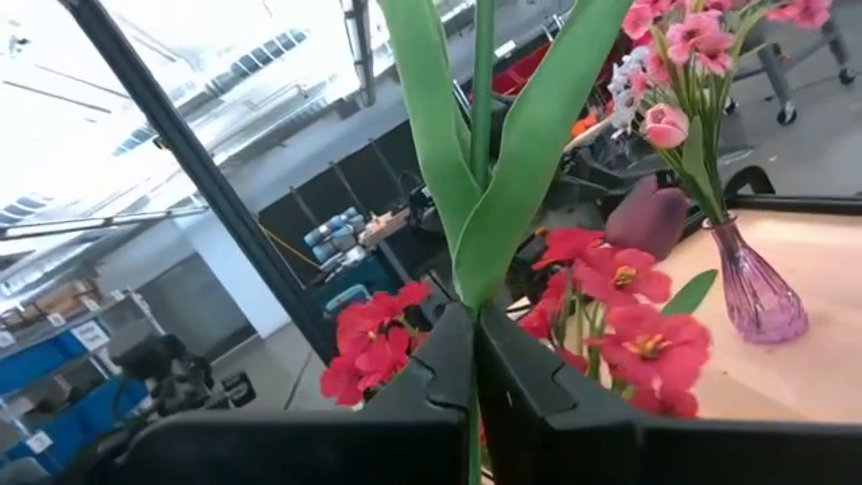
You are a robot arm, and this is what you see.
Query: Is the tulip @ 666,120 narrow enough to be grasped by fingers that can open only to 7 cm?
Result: yep
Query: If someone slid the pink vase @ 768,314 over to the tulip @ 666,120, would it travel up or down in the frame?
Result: up
